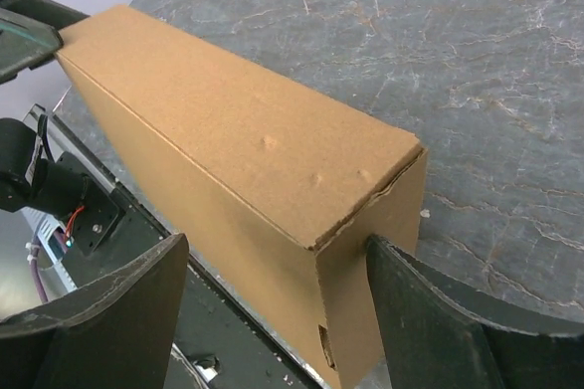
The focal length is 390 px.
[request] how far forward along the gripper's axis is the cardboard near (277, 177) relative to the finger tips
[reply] Approx. 1.5 cm
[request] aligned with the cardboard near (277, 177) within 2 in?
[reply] Yes
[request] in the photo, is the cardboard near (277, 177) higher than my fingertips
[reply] Yes
